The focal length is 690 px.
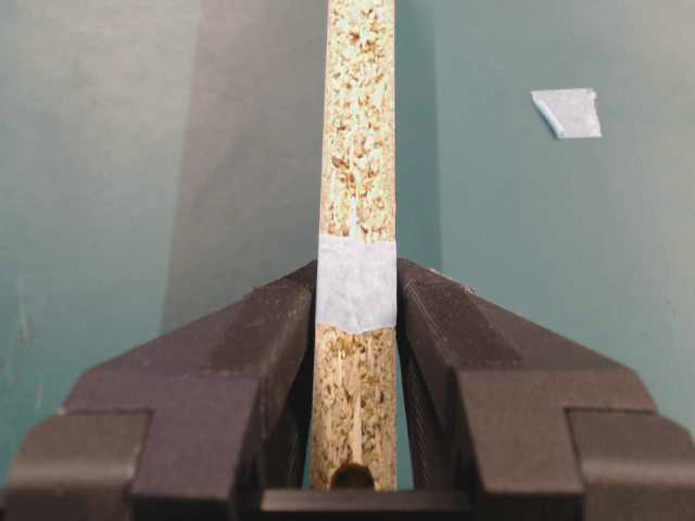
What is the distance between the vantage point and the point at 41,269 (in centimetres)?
20.4

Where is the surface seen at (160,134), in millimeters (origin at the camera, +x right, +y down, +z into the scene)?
(-56, -40, 222)

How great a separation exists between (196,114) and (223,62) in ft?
0.071

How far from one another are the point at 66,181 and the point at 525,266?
0.471 ft

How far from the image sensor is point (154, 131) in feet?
0.728

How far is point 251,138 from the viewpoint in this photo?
0.222m

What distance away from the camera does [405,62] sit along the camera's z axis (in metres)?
0.234

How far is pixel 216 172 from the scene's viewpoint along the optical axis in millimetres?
218

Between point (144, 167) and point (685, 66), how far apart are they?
186 millimetres

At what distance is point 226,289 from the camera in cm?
20.4

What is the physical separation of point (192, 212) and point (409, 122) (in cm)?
7.6

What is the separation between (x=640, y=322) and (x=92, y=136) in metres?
0.178

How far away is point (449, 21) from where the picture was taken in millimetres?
241

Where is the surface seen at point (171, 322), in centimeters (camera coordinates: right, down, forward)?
(-4.7, 1.9, 19.9)

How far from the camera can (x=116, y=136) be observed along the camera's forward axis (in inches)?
8.70

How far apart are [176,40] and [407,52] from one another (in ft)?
0.258

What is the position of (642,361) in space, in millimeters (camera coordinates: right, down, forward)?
(89, 30, 200)

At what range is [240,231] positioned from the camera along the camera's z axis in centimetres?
21.0
